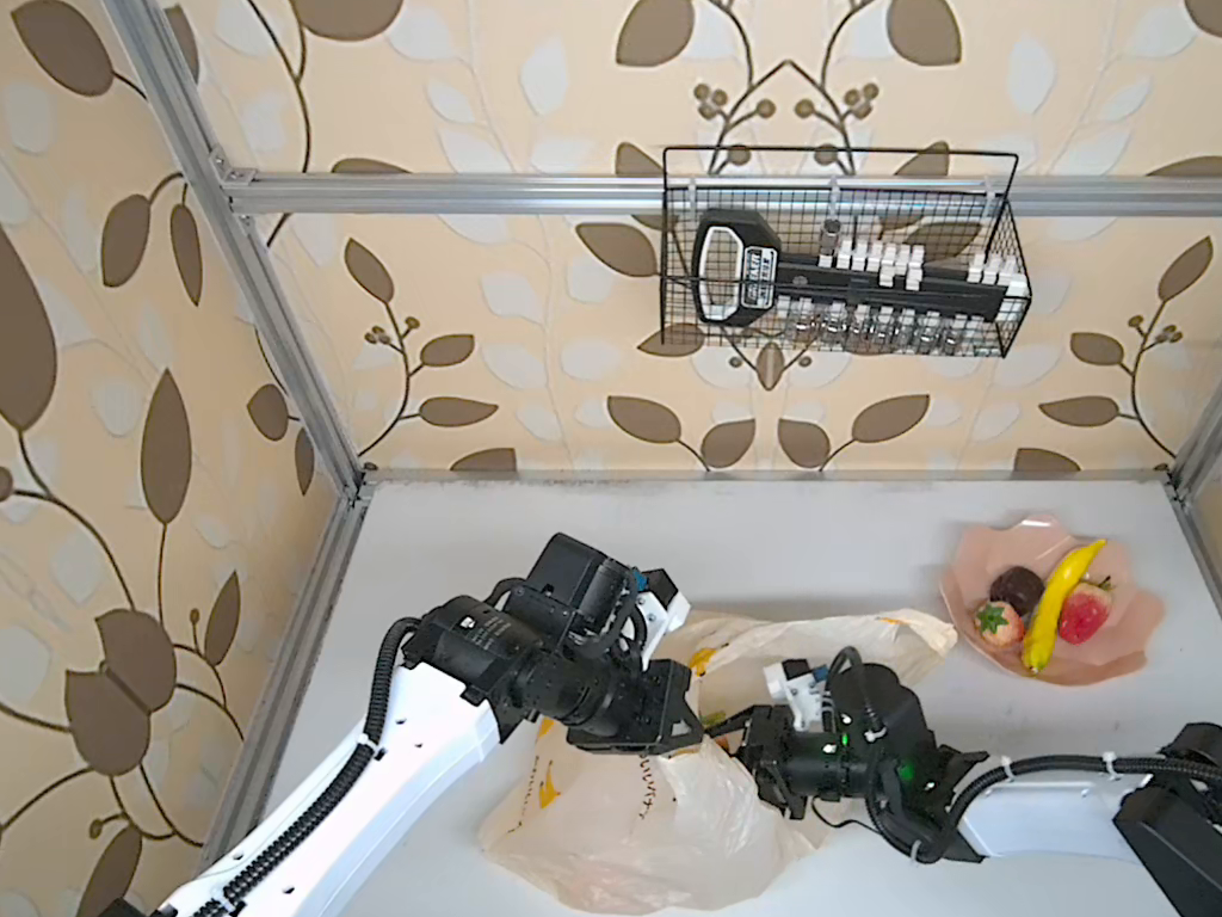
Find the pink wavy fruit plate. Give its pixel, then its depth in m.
(974, 557), 1.094 m
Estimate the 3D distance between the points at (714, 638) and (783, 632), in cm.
6.6
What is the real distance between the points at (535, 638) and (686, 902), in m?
0.364
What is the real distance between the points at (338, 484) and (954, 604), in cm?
86.1
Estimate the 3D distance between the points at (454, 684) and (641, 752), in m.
0.179
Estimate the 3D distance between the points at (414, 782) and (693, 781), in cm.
26.9
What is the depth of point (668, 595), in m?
0.718
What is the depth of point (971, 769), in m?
0.689
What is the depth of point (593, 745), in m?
0.679
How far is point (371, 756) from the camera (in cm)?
47.0
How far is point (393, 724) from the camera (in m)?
0.489
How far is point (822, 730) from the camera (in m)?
0.820
